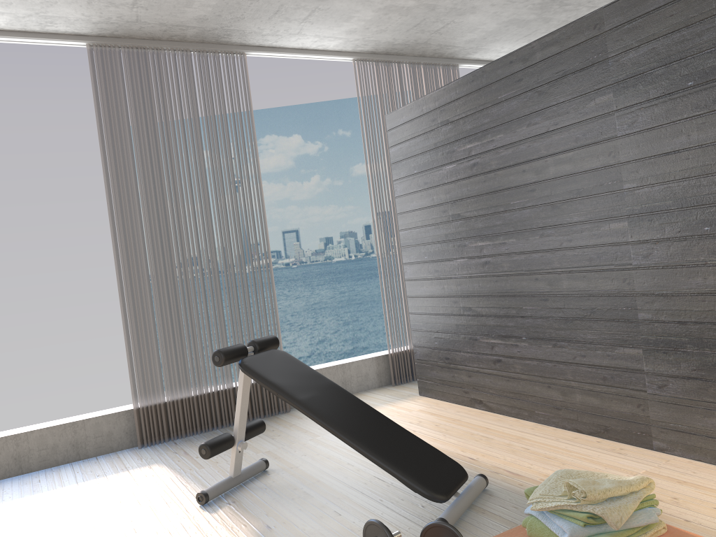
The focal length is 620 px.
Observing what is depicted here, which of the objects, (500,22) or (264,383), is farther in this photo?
(500,22)

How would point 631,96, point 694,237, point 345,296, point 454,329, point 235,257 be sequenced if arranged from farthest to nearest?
point 345,296
point 235,257
point 454,329
point 631,96
point 694,237

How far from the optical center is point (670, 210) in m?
2.78

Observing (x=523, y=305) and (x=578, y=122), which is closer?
(x=578, y=122)

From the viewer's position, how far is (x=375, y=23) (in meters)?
4.49

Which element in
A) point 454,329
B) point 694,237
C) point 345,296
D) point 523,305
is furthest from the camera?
point 345,296

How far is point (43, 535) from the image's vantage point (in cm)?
287

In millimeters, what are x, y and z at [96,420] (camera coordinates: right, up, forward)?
(-1739, -1010, 4117)

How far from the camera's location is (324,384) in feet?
9.79

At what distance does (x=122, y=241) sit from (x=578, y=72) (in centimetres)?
303

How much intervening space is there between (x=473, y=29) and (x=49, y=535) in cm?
437

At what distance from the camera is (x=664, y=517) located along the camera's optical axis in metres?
2.31

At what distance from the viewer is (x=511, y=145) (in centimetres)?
358

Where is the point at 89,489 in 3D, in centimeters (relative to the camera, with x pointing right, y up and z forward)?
(-150, -123, 346)

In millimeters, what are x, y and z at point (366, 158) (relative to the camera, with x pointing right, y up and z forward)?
(66, 910, 5122)

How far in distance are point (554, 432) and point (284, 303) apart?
3102cm

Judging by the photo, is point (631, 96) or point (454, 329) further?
point (454, 329)

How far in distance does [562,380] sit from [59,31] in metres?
3.75

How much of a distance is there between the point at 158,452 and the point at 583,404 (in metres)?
2.65

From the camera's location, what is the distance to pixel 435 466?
8.68ft

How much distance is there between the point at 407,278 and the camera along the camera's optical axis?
4680mm

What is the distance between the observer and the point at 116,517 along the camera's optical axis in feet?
9.76

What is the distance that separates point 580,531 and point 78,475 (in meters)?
2.97
